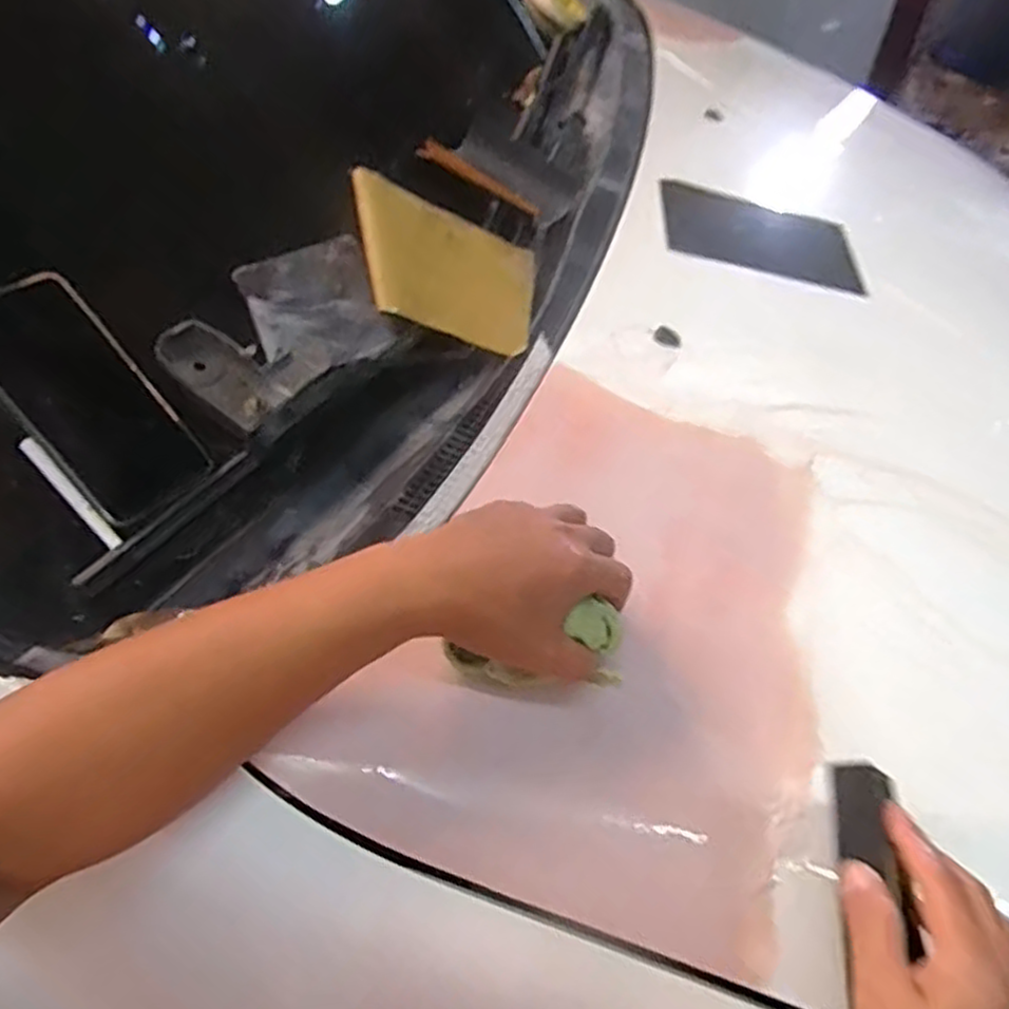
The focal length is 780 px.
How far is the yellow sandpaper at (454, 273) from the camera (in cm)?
70.0
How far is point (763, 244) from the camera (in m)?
0.87
